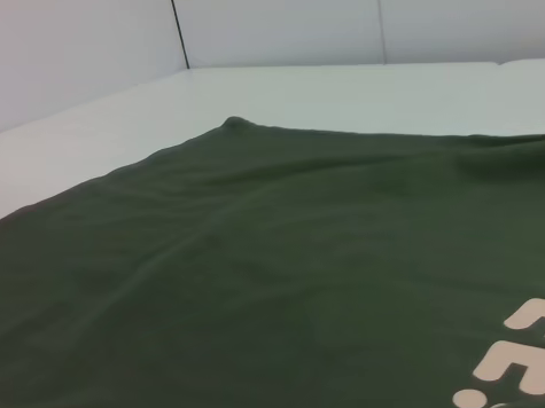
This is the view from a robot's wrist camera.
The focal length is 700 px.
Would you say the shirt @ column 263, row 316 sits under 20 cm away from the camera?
nope
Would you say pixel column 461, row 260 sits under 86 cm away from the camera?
yep
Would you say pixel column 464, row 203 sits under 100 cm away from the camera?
yep
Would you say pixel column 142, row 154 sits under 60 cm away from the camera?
nope
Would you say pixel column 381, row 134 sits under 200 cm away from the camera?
yep
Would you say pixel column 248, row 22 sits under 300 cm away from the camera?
yep
